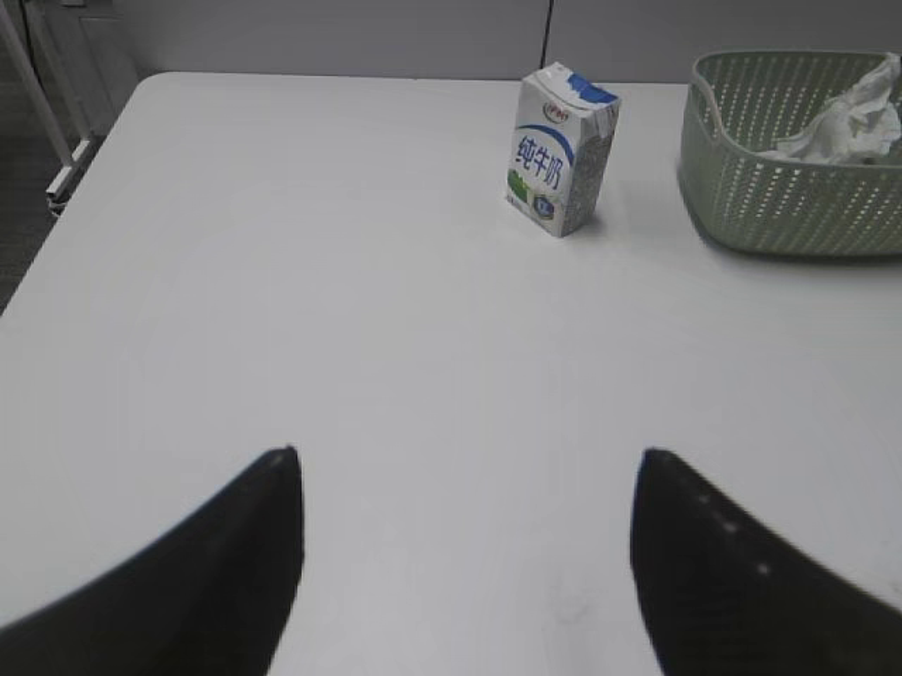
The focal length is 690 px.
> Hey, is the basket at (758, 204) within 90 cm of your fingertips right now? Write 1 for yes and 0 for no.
1
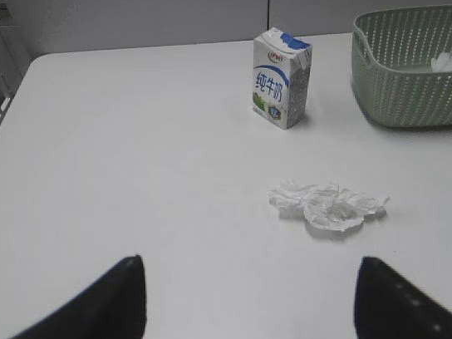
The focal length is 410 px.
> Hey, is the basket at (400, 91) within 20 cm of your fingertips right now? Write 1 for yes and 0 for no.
0
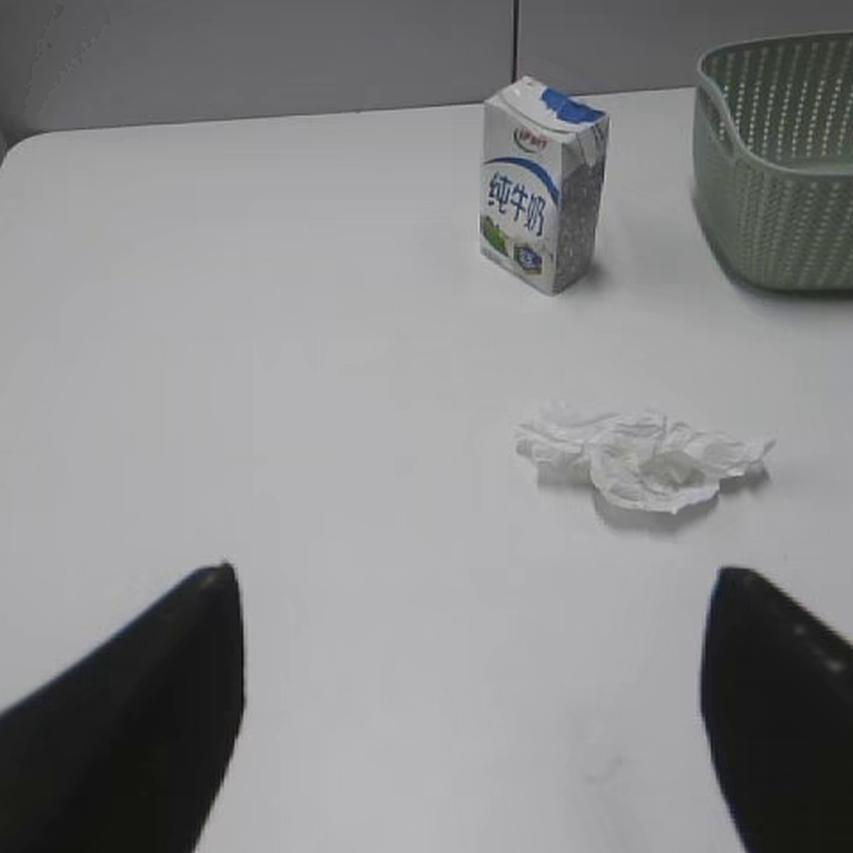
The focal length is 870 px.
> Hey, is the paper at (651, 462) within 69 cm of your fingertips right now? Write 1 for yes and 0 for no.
1
